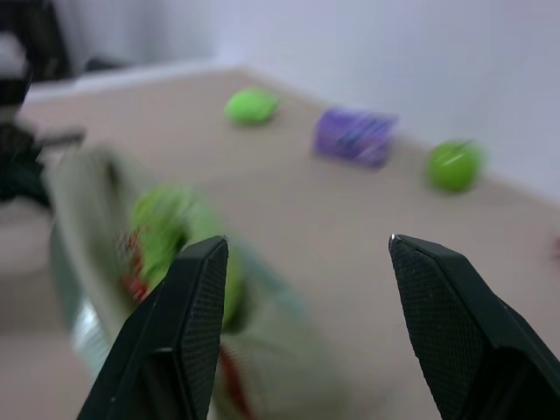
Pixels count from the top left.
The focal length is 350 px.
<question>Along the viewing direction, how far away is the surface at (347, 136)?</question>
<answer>0.548 m</answer>
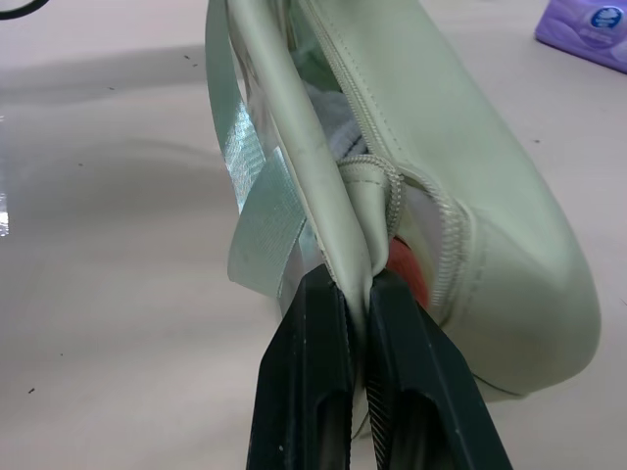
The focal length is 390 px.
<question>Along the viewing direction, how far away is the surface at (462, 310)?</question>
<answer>0.092 m</answer>
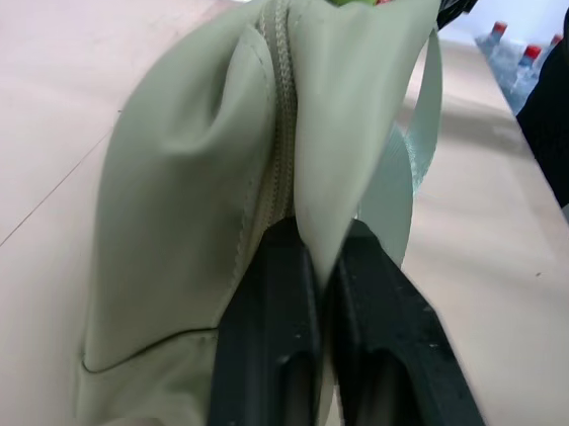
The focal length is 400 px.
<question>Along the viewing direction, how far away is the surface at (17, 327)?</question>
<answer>0.205 m</answer>
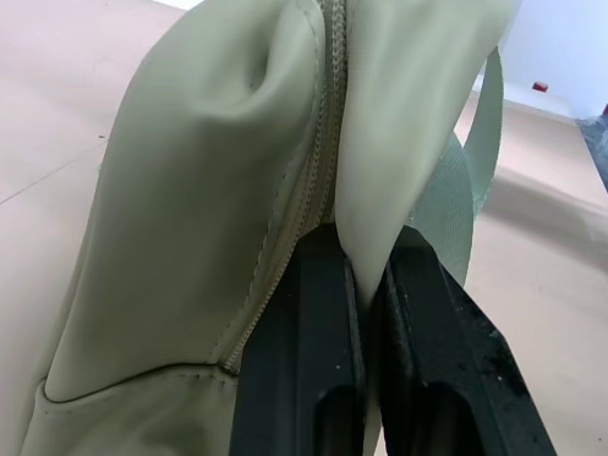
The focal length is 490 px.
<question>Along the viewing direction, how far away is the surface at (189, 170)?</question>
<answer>0.084 m</answer>
